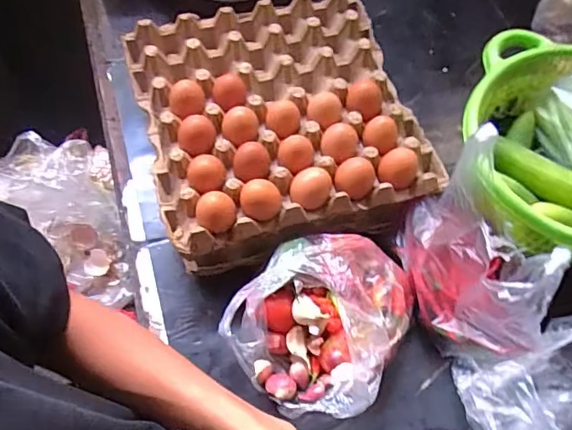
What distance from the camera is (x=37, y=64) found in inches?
34.68

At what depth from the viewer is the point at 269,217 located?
1.663 ft

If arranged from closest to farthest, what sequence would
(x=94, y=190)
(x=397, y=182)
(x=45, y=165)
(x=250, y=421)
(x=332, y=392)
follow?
(x=250, y=421) < (x=332, y=392) < (x=397, y=182) < (x=45, y=165) < (x=94, y=190)

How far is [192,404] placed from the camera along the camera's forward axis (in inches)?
14.77

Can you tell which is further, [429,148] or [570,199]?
[429,148]

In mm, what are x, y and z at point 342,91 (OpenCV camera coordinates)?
(65, -142, 582)

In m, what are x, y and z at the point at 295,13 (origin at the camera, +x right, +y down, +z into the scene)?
(0.012, -0.263, 0.666)

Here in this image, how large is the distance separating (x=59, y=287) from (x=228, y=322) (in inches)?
6.43

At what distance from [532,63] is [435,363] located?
0.347 metres

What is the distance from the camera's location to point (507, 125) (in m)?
0.600

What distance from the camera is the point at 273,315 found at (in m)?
0.510

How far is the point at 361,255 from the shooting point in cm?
48.5

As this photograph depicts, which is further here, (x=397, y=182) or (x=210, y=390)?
(x=397, y=182)

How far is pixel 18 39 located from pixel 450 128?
72.0 cm

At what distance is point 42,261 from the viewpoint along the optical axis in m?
0.378

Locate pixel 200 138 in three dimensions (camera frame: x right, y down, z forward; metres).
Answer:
(-0.092, -0.081, 0.532)

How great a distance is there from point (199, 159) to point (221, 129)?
0.054 metres

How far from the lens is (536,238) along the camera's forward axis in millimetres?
493

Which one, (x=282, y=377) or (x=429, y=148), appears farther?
(x=429, y=148)

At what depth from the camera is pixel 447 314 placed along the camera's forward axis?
1.653ft

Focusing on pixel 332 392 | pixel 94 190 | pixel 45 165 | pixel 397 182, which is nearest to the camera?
pixel 332 392

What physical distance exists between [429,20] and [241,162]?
0.402 metres

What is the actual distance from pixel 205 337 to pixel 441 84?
19.18 inches
